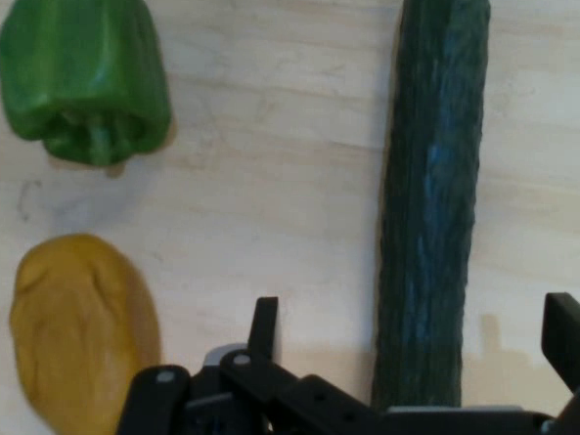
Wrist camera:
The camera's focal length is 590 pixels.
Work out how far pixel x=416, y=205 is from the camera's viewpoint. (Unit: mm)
Approximately 241 millimeters.
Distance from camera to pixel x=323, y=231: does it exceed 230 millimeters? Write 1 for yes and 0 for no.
1
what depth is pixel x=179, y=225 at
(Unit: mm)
Pixel x=179, y=225 sits about 304 millimeters away.
